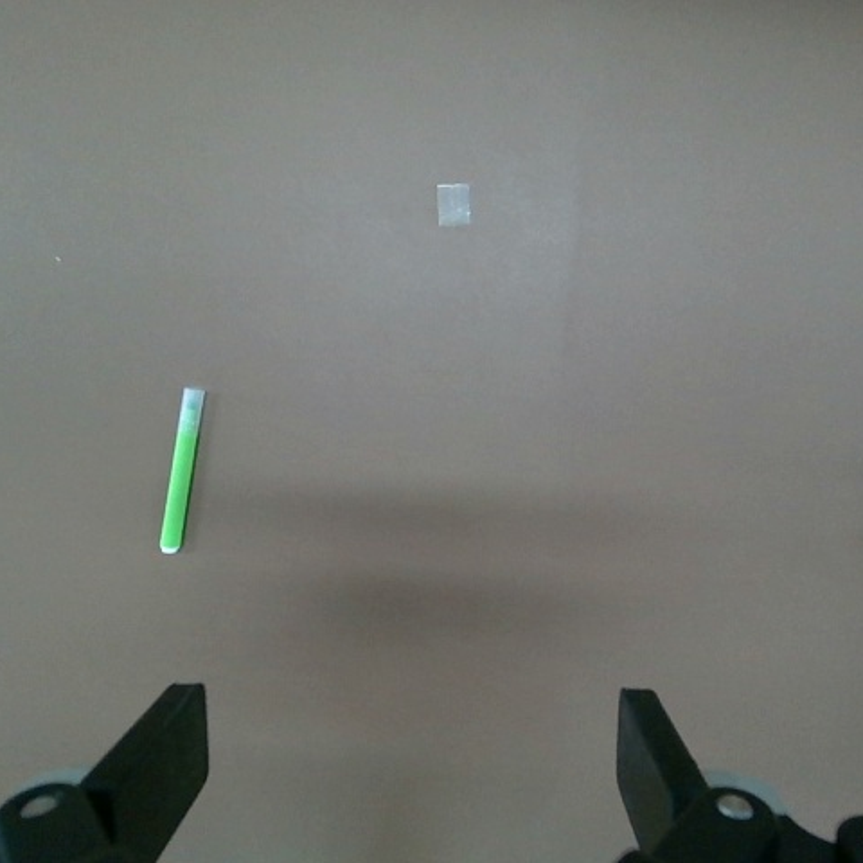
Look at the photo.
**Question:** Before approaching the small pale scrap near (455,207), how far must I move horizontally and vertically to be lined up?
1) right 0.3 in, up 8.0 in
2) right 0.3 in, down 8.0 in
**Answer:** 1

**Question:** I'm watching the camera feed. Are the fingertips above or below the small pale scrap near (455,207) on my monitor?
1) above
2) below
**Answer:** 2

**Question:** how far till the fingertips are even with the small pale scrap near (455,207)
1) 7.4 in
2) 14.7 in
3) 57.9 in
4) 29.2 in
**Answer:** 2

